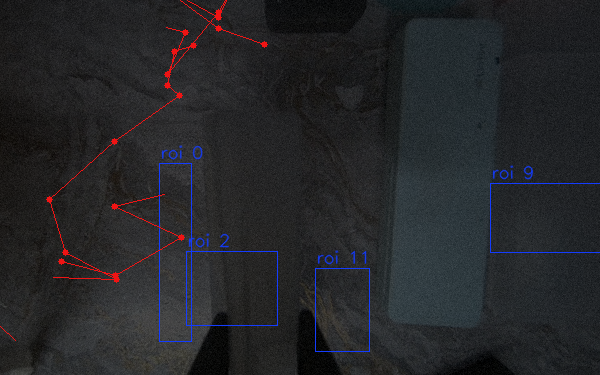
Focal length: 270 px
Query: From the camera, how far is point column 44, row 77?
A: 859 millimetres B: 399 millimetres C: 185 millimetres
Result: C
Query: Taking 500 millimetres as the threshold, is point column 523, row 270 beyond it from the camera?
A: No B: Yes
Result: A
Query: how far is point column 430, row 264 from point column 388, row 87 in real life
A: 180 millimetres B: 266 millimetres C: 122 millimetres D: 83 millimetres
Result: C
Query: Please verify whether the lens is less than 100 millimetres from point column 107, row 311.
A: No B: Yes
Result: A
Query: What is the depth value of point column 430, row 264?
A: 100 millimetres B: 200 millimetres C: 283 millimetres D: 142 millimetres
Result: B
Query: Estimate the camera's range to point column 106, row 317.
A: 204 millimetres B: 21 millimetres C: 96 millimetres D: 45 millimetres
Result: A
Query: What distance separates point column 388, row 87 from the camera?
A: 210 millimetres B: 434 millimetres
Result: A
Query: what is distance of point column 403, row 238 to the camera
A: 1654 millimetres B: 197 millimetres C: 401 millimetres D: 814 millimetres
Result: B
